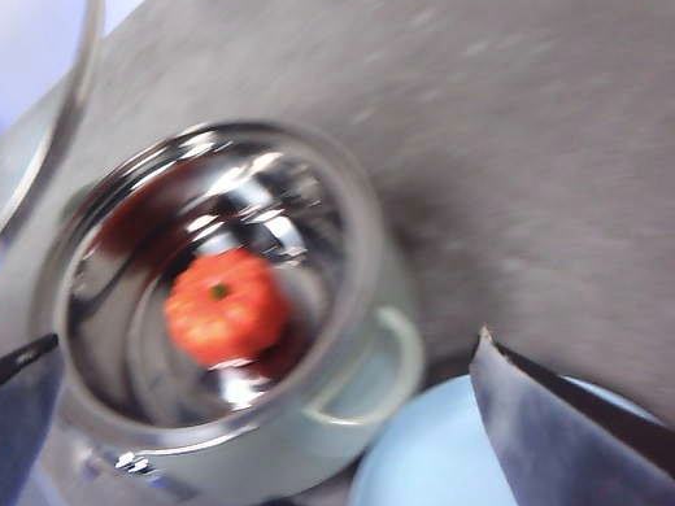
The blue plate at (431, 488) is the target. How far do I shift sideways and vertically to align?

Correction is 10.1 cm to the right and 20.7 cm down.

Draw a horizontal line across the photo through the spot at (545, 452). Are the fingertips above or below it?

In the photo, the fingertips are above the spot at (545, 452).

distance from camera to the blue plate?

It's 36.7 cm away.

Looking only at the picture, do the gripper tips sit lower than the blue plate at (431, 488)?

No.

